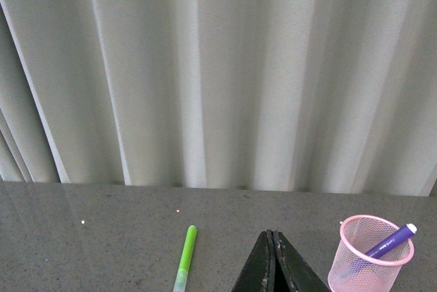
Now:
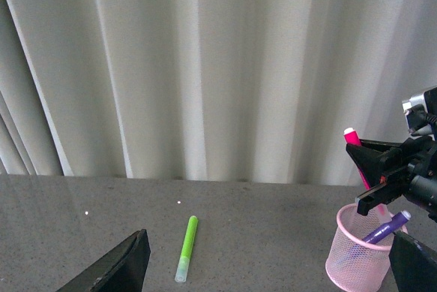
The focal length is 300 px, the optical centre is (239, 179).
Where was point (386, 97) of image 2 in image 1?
[389, 104]
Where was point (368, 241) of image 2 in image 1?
[372, 255]
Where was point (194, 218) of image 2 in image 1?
[193, 227]
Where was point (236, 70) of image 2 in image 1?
[236, 76]
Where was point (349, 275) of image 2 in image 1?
[353, 289]
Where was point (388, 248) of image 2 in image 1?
[393, 263]
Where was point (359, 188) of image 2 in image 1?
[362, 196]
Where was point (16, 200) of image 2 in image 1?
[10, 208]
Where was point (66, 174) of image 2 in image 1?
[63, 181]
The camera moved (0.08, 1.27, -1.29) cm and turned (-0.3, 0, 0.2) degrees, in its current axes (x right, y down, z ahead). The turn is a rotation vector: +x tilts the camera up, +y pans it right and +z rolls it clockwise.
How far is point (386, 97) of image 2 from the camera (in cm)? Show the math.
In image 1: (389, 104)
Lens distortion: small
Corrected for the turn = (389, 104) rotated by (0.3, 0, -0.2) degrees = (389, 102)
Disparity in y = 102 - 97 = 5 px, too small to triangulate
Estimated depth: about 58.0 cm
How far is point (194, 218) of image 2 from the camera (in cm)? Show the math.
In image 1: (193, 227)
Lens distortion: small
Corrected for the turn = (193, 227) rotated by (0.3, 0, -0.2) degrees = (193, 226)
Disparity in y = 226 - 218 = 8 px, too small to triangulate
Estimated depth: about 52.6 cm
